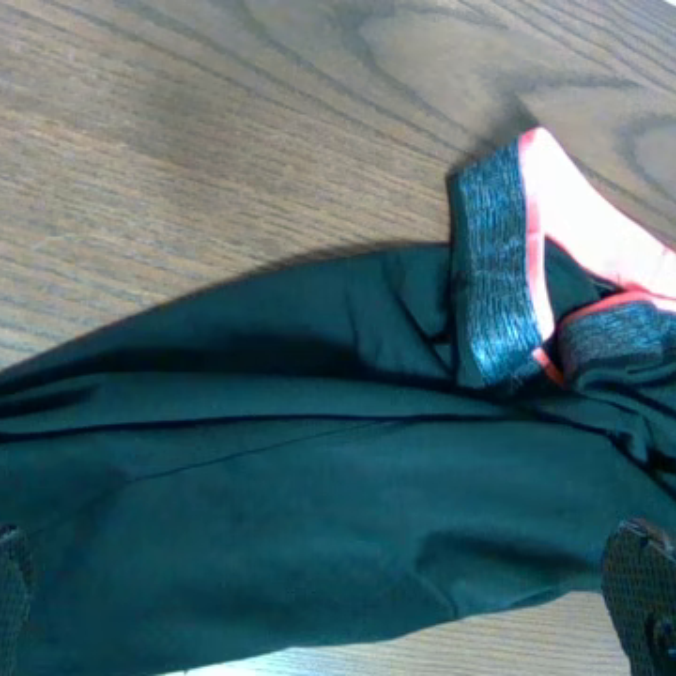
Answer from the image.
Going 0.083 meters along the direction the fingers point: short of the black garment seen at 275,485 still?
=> yes
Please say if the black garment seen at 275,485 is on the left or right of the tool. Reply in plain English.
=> With respect to the fingers, the black garment seen at 275,485 is located on the left.
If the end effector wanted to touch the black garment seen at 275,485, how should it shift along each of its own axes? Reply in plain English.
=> Measured from the fingertips in the end effector's frame, the black garment seen at 275,485 lies 0.024 meters to the left, 0.145 meters down and 0.192 meters forward.
